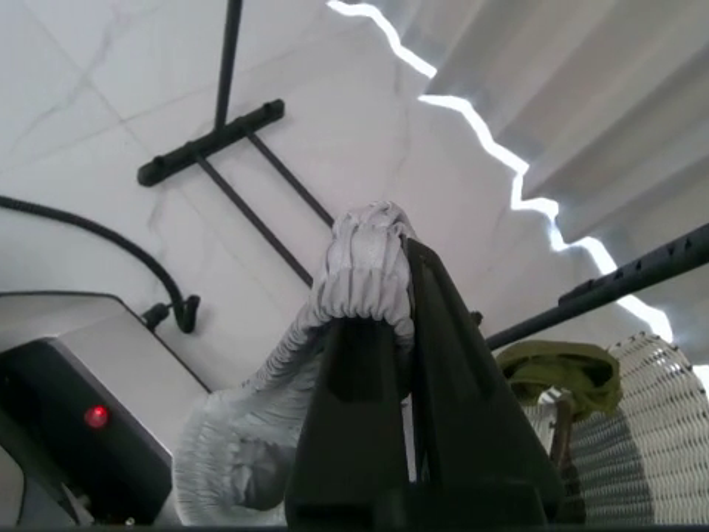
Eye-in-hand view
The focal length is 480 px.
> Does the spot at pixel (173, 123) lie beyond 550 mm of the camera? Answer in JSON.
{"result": true}
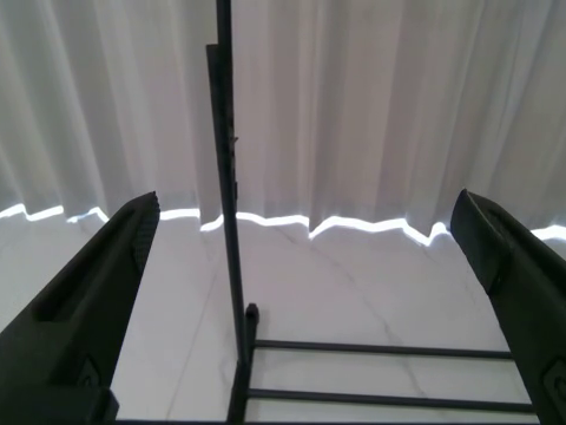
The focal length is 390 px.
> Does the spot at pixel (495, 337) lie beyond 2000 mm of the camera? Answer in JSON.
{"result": false}
